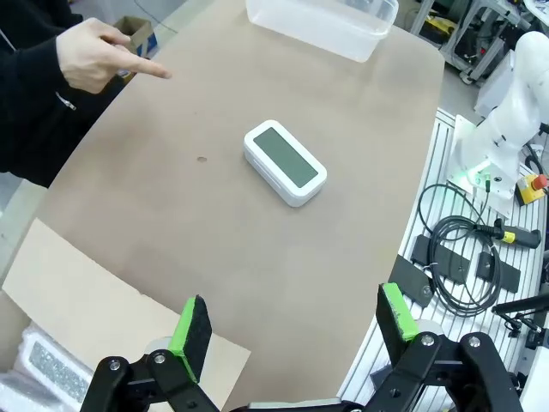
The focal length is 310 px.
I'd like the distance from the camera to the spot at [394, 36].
0.606 m.
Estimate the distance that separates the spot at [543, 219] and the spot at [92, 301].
0.996 m.
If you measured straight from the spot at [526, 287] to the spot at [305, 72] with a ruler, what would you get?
0.703 m.
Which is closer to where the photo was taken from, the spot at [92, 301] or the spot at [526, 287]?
The spot at [92, 301].
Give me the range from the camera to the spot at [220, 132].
0.465 m.
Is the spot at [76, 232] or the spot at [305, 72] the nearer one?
The spot at [76, 232].
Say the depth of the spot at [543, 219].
0.628 m.
